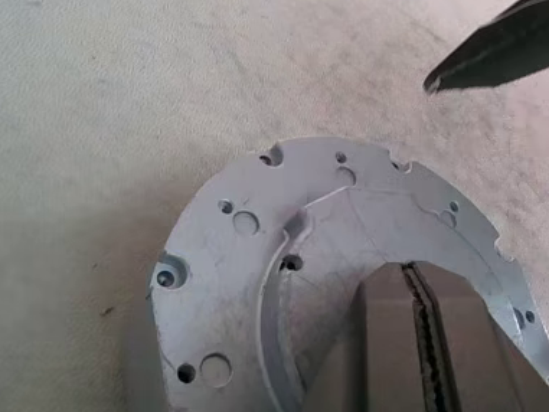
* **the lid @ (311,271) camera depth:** 11 cm
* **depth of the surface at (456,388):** 6 cm
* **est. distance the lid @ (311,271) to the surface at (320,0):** 15 cm
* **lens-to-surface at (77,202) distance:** 14 cm
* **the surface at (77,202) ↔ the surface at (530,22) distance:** 12 cm
